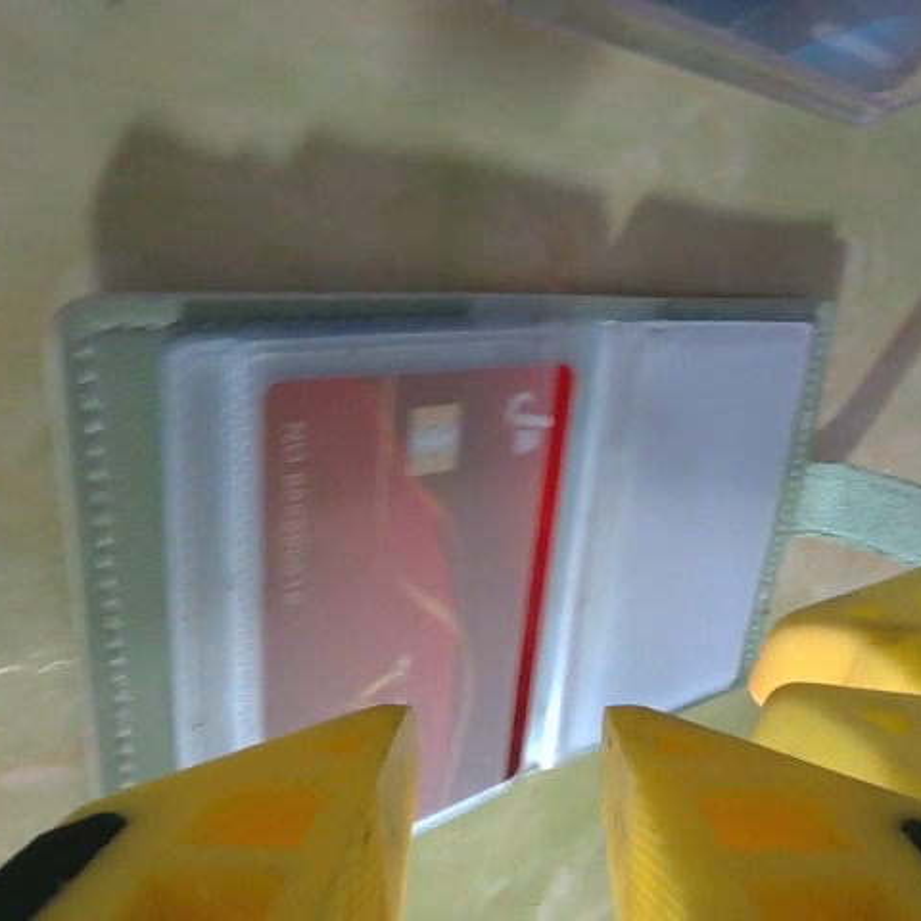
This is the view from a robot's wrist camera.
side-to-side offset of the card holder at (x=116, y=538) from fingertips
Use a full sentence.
Measured sideways from the fingers, the position of the card holder at (x=116, y=538) is 49 mm left.
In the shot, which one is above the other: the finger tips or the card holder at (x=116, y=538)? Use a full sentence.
In the shot, the card holder at (x=116, y=538) is above the finger tips.
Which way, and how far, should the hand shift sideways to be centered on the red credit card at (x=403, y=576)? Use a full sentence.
The off-center distance of the red credit card at (x=403, y=576) from the gripper centerline is 17 mm left.
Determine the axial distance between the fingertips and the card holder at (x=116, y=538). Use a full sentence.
The remaining forward travel before the fingers are even with the card holder at (x=116, y=538) is 7 mm.
